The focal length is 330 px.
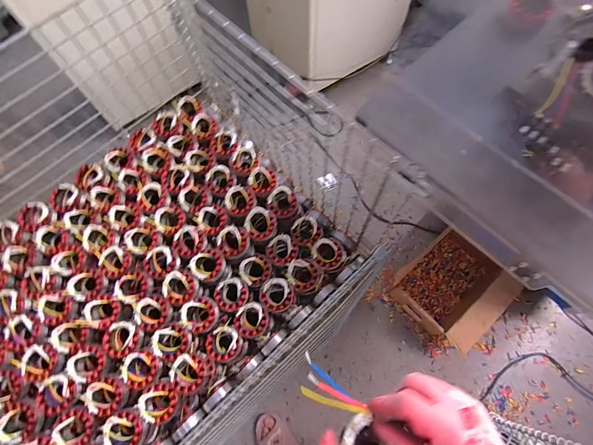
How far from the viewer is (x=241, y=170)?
0.97 meters

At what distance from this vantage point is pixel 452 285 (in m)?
1.21

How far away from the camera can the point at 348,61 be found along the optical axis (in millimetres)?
1409

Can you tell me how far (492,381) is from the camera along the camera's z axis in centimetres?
109.2

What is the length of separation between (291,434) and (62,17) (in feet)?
4.21

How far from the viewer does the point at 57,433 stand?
2.311ft

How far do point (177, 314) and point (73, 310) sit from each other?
261 mm

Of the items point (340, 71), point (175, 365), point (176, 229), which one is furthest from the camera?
point (340, 71)

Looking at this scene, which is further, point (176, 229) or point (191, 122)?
point (191, 122)

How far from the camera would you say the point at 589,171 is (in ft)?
2.15

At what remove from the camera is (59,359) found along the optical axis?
0.78 m

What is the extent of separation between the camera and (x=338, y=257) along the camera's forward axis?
0.88m

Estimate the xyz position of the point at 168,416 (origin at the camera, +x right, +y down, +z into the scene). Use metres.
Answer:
(-0.287, 0.434, 0.729)

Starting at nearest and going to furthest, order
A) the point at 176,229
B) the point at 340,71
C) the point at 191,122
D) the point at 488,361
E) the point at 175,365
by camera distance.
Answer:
the point at 175,365
the point at 176,229
the point at 191,122
the point at 488,361
the point at 340,71

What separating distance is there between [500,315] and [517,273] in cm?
72.7

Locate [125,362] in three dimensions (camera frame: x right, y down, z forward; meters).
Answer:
(-0.394, 0.322, 0.749)

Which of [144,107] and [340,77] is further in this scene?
[340,77]

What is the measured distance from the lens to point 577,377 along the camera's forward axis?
1.09 meters

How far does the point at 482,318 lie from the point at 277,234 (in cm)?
73.8

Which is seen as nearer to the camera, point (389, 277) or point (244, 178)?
point (244, 178)

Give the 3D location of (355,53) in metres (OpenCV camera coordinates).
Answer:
(0.256, -0.732, 1.404)

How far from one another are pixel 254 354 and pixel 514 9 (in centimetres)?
95.6

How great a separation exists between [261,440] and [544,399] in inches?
37.26
